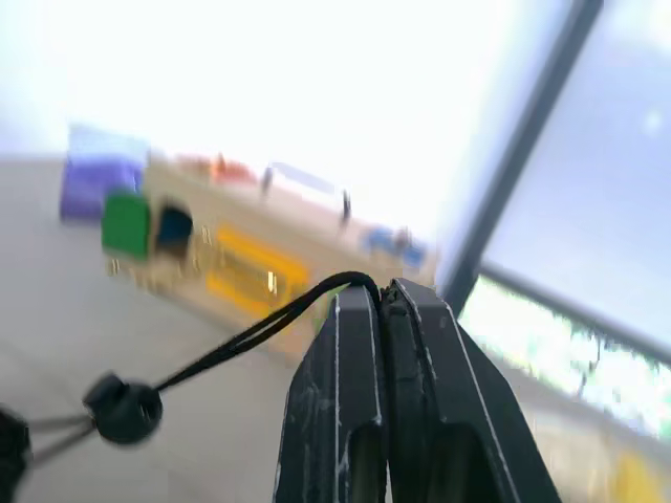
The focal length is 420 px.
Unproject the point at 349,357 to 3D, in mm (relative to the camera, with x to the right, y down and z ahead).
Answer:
(3, 17, 67)

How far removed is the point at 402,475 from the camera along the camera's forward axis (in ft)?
0.20

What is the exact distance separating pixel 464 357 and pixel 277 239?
31.4 cm

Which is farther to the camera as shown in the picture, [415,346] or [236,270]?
[236,270]

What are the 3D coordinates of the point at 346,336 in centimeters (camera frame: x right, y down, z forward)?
(0.3, 1.5, 7.1)

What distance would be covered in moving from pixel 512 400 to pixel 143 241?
401 mm

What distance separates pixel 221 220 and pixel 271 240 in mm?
53

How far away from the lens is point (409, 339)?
71 mm

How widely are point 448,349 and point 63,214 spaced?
1.728 ft

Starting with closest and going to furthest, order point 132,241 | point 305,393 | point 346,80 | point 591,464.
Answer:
1. point 305,393
2. point 591,464
3. point 132,241
4. point 346,80

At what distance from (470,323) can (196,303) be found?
1.924ft

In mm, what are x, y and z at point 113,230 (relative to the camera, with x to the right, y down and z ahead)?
(-213, -22, 400)

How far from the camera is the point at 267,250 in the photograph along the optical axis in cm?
37.6

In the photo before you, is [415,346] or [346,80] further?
[346,80]

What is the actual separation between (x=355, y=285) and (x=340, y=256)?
0.26m

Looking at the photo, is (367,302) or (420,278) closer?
(367,302)

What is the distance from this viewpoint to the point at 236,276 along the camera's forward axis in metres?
0.39

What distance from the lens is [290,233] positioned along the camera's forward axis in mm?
366

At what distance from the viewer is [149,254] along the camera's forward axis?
1.336 feet

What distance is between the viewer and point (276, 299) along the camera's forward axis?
381mm

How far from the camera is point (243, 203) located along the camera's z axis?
0.38 m

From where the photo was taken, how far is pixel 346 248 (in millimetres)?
353

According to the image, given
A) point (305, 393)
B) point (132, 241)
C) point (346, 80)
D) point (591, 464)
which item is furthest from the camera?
point (346, 80)
